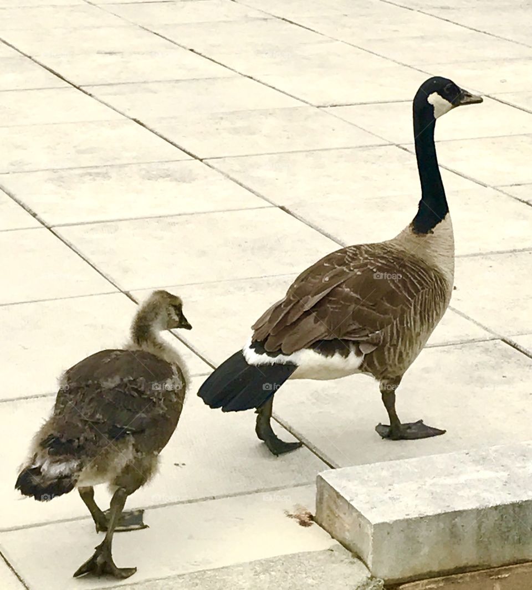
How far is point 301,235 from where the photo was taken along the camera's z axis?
947 centimetres

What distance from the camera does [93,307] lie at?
8117 millimetres

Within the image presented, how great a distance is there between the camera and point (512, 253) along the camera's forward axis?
9250 millimetres

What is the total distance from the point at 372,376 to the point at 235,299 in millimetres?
2148

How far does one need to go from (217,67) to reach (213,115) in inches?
77.7

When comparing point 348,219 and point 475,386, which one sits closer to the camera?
point 475,386

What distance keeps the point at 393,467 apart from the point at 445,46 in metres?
10.6

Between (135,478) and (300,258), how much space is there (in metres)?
3.99

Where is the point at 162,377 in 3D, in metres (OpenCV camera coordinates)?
(-0.44, 0.35, 5.42)

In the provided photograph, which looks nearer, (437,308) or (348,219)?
(437,308)

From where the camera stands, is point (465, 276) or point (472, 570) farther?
point (465, 276)

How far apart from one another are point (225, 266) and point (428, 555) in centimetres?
386

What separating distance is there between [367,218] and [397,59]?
539cm

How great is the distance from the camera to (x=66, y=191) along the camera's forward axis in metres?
10.3

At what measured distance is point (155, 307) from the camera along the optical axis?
5898 mm

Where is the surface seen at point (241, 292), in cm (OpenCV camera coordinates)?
(-16, -2, 846)

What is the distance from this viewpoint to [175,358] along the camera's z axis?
228 inches

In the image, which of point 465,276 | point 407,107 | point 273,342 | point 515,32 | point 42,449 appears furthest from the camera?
point 515,32

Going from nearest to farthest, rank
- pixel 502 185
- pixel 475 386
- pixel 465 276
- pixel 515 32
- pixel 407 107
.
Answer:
1. pixel 475 386
2. pixel 465 276
3. pixel 502 185
4. pixel 407 107
5. pixel 515 32

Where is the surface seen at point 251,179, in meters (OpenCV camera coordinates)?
(-0.12, -0.98, 10.73)

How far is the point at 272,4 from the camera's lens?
18.0 m

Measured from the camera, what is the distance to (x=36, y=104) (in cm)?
1273

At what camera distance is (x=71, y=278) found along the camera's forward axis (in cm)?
858
